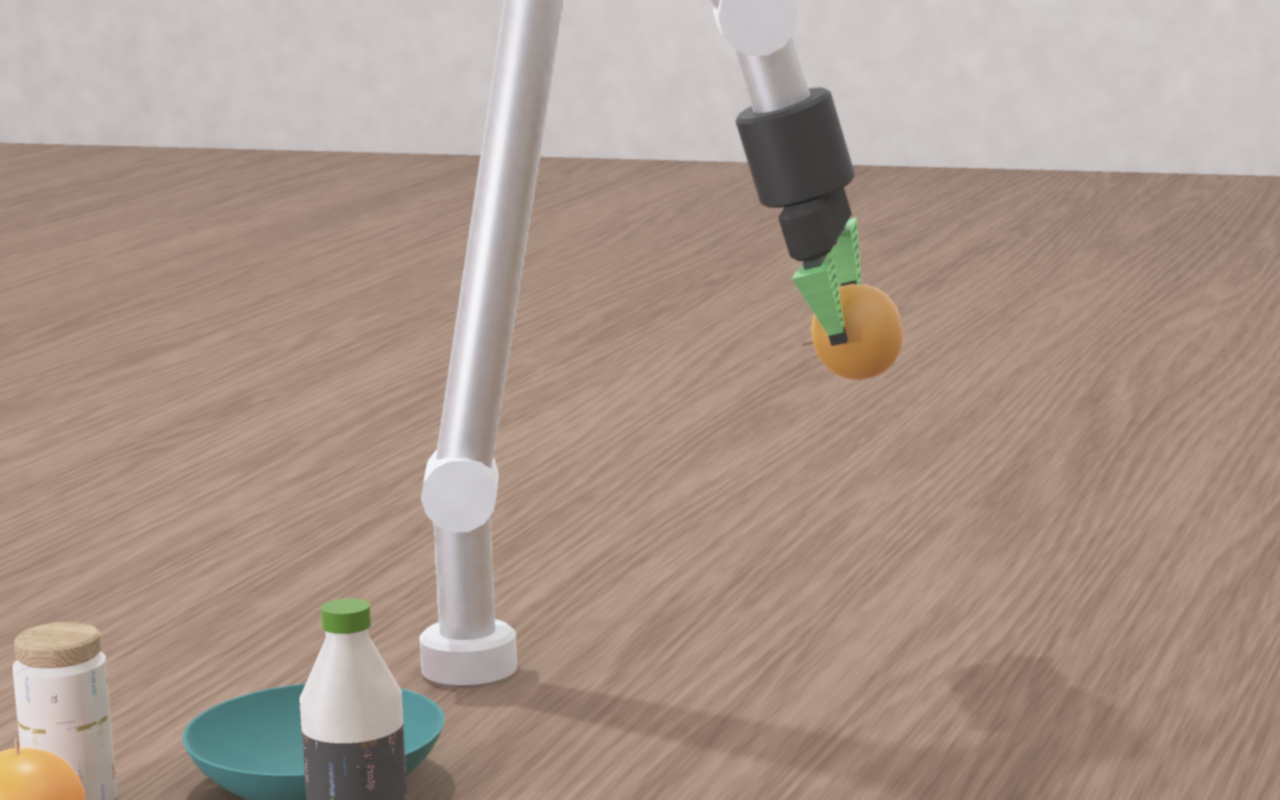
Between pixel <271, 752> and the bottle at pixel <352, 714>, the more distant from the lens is pixel <271, 752>.
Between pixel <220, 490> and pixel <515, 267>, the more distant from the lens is pixel <220, 490>.
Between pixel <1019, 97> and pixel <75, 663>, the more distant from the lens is pixel <1019, 97>.
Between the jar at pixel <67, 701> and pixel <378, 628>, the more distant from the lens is pixel <378, 628>.
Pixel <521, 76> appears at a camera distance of 1.86 m.
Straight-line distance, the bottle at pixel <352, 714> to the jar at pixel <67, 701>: 0.27 m.
